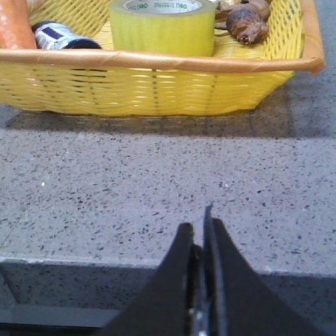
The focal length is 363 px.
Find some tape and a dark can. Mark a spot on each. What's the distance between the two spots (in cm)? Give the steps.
Tape: pixel (163, 24), depth ≈ 34.2 cm
Dark can: pixel (61, 35), depth ≈ 30.9 cm
Offset in the image plane ≈ 8.6 cm
Depth offset = 34.2 - 30.9 = 3.3 cm
Straight-line distance = √(offset in the image plane² + depth offset²) = √(8.6² + 3.3²) = 9.2 cm
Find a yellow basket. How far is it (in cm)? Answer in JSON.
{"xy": [145, 84], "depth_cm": 25.2}
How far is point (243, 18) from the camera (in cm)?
40.5
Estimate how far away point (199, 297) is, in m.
0.097
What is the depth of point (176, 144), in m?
0.264
